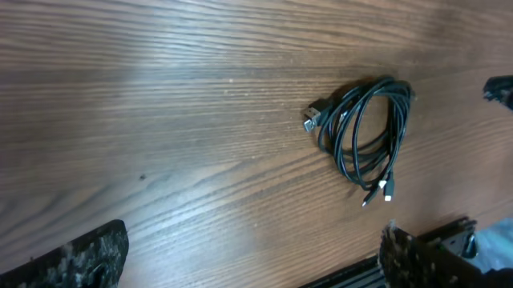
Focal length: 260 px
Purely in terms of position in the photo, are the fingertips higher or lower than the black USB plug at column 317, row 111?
lower

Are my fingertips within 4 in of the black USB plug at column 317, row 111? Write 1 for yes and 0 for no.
0

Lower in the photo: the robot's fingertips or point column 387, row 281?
point column 387, row 281

